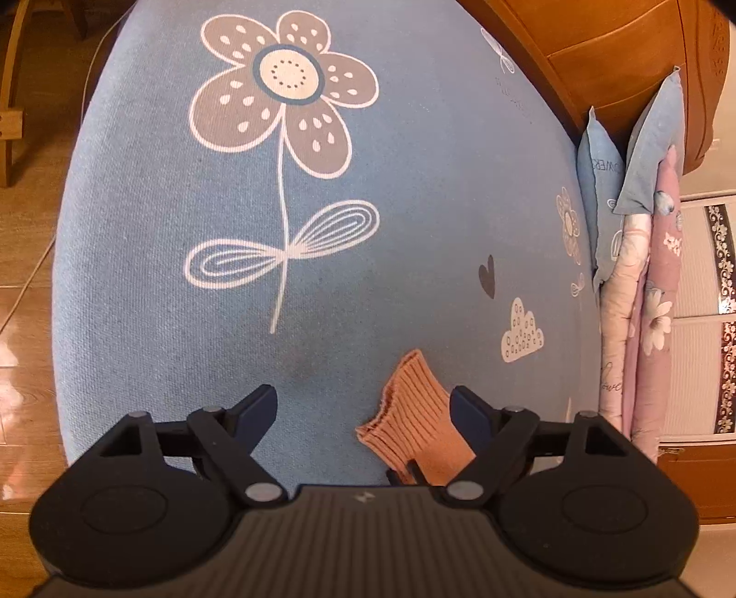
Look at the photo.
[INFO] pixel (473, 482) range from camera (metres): 0.060
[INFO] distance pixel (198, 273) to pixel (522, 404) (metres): 0.354
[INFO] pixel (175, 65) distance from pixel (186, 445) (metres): 0.187
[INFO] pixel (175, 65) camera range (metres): 0.132
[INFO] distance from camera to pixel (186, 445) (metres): 0.082
